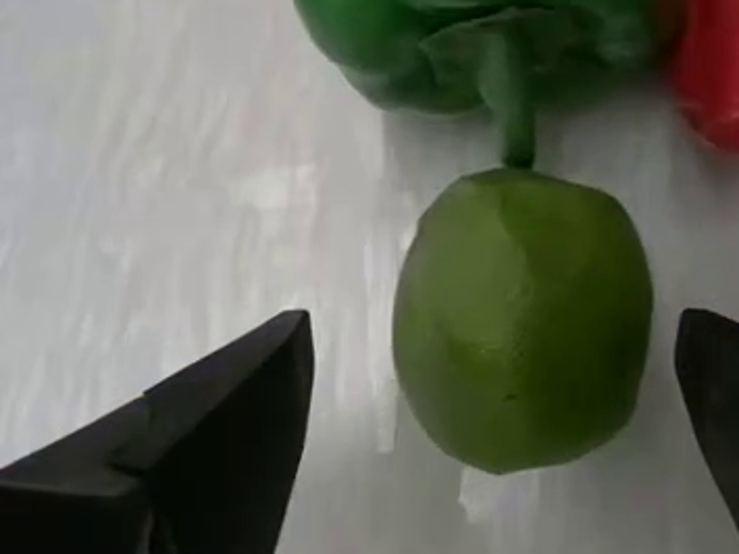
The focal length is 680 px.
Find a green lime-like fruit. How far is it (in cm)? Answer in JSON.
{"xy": [525, 290], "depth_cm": 10.0}
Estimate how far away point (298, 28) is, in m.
0.175
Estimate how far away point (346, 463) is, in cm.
14.2
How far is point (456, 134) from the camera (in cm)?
15.9
